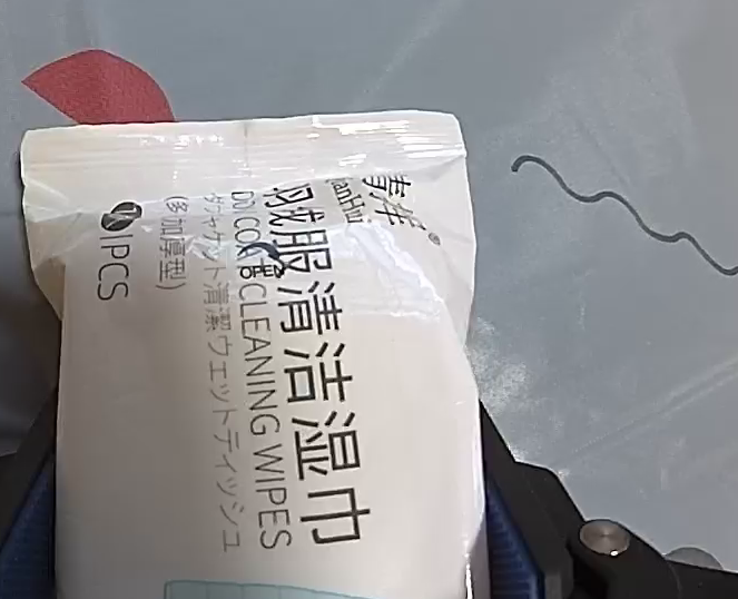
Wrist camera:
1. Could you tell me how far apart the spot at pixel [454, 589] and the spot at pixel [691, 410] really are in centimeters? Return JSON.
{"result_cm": 9.3}
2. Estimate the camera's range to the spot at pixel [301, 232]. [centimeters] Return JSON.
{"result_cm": 10.2}
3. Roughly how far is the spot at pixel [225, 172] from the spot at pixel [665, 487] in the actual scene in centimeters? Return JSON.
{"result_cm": 11.7}
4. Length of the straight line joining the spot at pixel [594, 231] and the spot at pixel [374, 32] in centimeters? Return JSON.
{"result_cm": 7.2}
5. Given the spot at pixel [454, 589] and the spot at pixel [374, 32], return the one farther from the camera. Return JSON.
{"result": "spot at pixel [374, 32]"}
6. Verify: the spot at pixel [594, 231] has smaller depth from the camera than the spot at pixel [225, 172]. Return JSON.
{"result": false}
